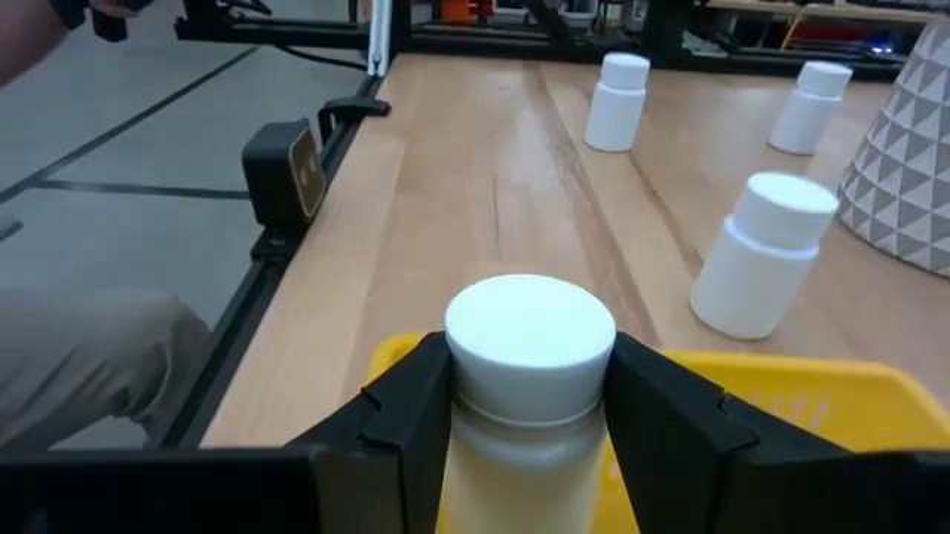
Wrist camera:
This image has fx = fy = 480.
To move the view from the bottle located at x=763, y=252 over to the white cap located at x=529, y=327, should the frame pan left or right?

left

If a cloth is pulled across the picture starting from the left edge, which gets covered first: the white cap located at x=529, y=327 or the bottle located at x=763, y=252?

the white cap

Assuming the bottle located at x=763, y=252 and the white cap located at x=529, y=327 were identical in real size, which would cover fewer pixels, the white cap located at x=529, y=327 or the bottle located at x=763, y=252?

the bottle

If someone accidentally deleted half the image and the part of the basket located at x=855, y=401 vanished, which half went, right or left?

right

